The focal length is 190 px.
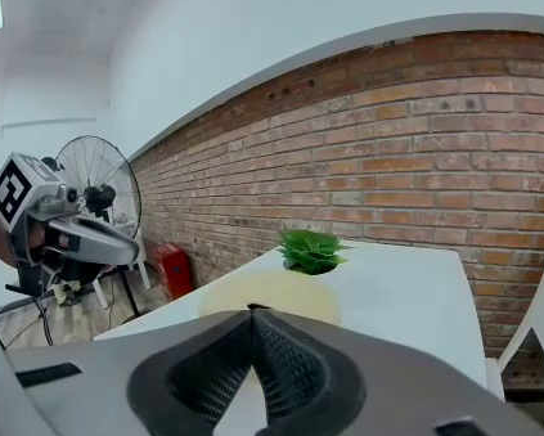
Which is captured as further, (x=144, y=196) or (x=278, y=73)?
(x=144, y=196)

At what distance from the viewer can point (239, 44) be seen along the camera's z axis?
671 millimetres

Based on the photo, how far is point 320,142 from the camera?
73.8 centimetres

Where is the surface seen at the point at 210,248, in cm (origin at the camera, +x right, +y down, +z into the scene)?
(-44.5, 22.6, 135.9)

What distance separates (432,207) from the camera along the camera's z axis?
55.8 cm

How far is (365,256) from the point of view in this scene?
0.59 meters

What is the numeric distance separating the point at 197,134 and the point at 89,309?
207.8 cm

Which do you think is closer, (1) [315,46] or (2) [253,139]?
(1) [315,46]

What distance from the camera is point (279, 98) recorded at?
78.9 centimetres

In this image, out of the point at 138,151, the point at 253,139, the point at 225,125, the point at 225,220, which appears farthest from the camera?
the point at 138,151

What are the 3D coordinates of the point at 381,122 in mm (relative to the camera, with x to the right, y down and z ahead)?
(380, -323, 595)

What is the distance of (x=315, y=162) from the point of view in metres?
0.77

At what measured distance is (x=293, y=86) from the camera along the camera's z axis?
736mm

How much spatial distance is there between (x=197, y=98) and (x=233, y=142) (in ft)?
1.02

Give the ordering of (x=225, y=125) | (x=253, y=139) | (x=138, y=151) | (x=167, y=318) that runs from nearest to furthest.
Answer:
(x=167, y=318) < (x=253, y=139) < (x=225, y=125) < (x=138, y=151)

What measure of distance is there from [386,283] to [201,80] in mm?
1164

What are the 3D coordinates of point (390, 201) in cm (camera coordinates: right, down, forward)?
(41.5, -5.8, 63.8)

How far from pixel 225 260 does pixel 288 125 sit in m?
0.92

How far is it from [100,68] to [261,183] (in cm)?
322.3

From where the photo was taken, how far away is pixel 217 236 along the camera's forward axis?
126.6 centimetres

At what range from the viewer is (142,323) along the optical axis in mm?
348

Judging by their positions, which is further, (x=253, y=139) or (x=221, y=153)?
(x=221, y=153)

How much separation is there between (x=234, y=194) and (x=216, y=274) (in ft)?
2.16
